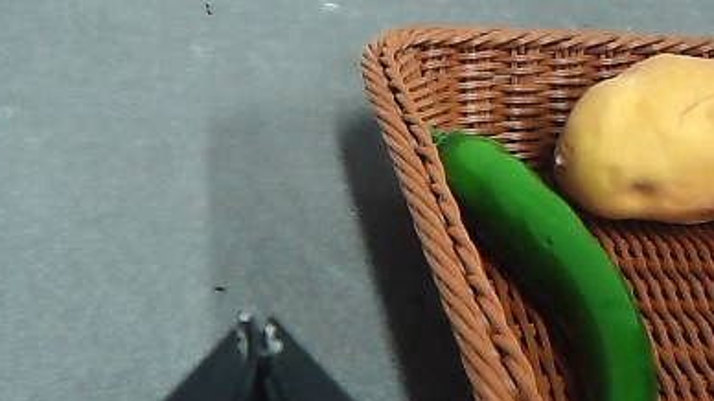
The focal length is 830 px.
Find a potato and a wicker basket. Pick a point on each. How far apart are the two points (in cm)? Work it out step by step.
Potato: pixel (672, 138), depth: about 29.8 cm
Wicker basket: pixel (484, 308), depth: about 21.4 cm
Difference in the image plane: about 10.1 cm
Depth difference = 29.8 - 21.4 = 8.4 cm
Distance = sqrt(difference in the image plane^2 + depth difference^2) = sqrt(10.1^2 + 8.4^2) = 13.1 cm
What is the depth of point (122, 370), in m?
0.270
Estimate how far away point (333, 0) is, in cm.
52.7
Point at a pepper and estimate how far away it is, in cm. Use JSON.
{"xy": [558, 276], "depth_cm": 27.6}
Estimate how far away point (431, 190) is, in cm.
25.8
